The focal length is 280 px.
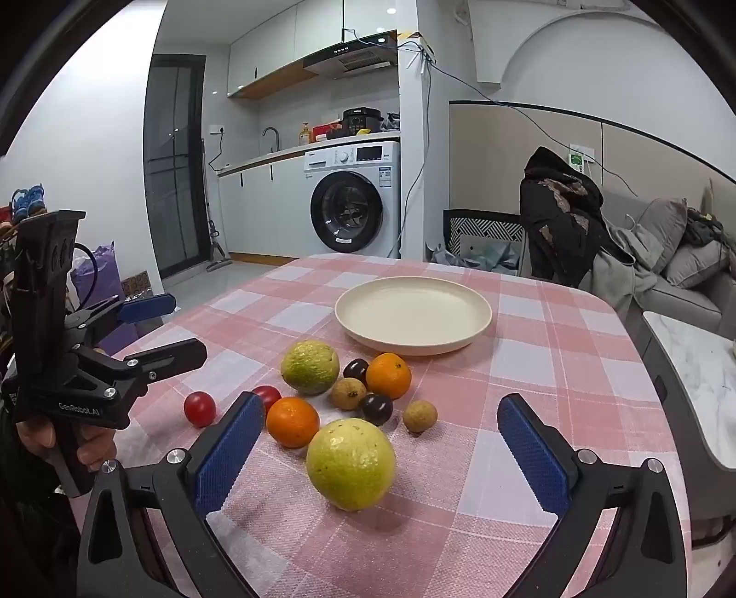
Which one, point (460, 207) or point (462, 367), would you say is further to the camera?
point (460, 207)

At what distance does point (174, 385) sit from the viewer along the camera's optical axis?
9.63 inches

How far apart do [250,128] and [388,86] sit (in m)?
1.468

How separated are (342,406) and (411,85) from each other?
1.582 metres

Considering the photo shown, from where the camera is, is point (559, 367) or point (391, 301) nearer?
point (559, 367)

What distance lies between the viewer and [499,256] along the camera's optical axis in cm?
171.4

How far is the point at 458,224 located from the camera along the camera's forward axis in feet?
5.956

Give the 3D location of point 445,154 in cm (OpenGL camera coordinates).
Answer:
(42.2, 105.8, -158.0)

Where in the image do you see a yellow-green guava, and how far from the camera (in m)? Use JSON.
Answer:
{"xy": [350, 464], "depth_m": 0.130}

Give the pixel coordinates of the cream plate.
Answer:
(413, 342)

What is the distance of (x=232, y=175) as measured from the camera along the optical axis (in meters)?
1.949

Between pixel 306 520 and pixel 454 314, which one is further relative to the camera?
pixel 454 314

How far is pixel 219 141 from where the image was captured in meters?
1.920

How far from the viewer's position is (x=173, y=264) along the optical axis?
6.246ft

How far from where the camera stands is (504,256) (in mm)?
1722

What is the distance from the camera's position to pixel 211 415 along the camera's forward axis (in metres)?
0.200

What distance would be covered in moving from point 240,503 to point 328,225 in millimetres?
1607

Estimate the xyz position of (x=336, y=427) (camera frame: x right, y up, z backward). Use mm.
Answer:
(-24, -62, -150)

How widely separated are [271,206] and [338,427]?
6.912 ft
